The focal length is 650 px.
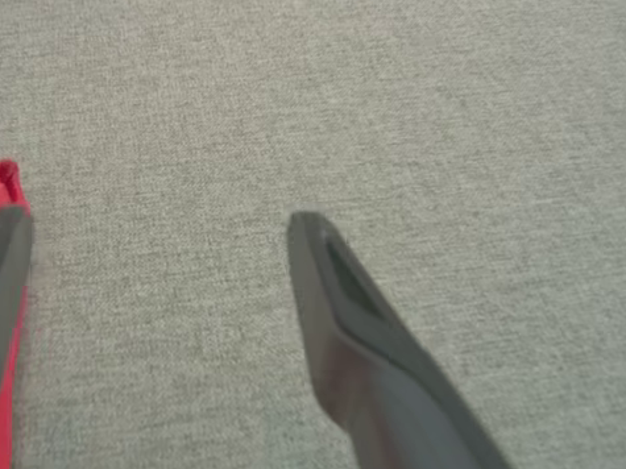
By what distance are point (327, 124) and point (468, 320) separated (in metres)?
0.069

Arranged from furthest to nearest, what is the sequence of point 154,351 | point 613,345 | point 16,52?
1. point 16,52
2. point 613,345
3. point 154,351

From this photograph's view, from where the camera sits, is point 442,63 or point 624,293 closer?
point 624,293

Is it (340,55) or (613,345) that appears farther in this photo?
(340,55)

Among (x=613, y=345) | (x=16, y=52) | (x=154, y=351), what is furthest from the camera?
(x=16, y=52)

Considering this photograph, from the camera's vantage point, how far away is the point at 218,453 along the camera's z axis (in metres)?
0.144

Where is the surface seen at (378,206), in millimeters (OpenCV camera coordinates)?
(17, -8, 187)

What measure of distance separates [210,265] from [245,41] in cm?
9.2

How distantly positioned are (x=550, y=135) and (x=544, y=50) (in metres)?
0.041

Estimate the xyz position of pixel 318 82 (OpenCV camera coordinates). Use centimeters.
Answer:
(0.2, -4.9, 21.4)

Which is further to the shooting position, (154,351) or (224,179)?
(224,179)

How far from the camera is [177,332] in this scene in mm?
157

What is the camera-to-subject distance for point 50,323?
152 millimetres

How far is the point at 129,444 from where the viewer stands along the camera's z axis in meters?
0.142

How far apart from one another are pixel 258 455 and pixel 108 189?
80mm

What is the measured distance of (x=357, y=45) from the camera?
0.744 feet

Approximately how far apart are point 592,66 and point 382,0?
0.070 meters

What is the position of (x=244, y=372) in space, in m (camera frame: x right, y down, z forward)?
(-0.016, 0.032, 0.155)

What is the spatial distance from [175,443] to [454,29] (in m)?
0.169

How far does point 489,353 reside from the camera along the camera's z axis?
16.8cm

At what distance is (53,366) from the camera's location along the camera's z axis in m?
0.147

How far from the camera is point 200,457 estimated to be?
14.3cm

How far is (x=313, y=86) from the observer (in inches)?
8.33
